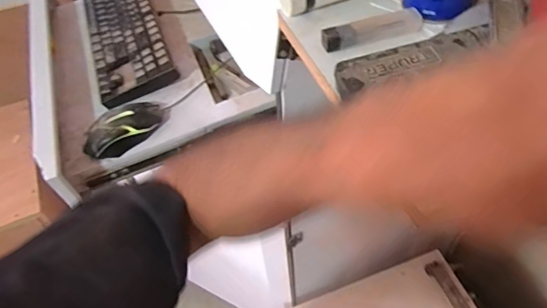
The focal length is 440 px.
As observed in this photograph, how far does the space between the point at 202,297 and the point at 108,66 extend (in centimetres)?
102.8

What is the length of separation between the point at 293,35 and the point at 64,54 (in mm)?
534

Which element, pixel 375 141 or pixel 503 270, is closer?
pixel 375 141

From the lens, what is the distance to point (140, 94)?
64.9 centimetres

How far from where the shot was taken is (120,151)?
1.931ft

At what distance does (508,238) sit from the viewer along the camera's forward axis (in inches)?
43.40

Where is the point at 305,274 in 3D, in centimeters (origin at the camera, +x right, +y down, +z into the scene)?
(8.6, 32.1, 120.0)

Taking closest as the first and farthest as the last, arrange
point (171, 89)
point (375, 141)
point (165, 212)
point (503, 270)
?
point (375, 141) < point (165, 212) < point (171, 89) < point (503, 270)

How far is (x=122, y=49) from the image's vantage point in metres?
0.678

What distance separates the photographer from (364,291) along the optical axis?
42.98 inches

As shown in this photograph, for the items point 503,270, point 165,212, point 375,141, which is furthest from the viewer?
point 503,270

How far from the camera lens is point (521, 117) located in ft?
0.441

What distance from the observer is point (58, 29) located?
81.0 cm

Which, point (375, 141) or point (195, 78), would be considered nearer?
point (375, 141)

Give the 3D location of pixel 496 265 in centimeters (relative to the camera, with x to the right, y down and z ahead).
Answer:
(58.1, 28.8, 117.4)

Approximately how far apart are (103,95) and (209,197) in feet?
1.399

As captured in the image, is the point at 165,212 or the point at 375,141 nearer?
the point at 375,141

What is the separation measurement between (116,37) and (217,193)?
53.1 cm

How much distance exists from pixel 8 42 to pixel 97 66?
760 millimetres

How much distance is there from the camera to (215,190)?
10.62 inches

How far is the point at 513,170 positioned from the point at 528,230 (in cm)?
108.2

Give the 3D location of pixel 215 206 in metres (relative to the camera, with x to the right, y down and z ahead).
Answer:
(-0.036, 0.032, 0.273)

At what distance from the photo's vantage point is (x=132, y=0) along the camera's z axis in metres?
0.738
